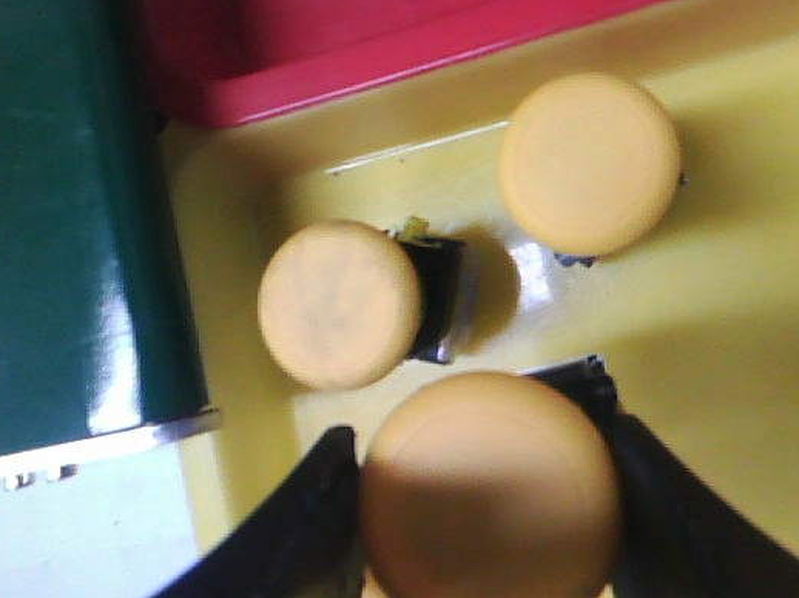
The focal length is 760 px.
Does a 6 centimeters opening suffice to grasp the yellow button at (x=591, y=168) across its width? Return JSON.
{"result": true}
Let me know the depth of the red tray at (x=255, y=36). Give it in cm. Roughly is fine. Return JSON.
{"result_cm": 26}
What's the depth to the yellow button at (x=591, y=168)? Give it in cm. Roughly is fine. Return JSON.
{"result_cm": 16}
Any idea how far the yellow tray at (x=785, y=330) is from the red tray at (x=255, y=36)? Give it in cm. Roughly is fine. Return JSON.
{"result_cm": 20}
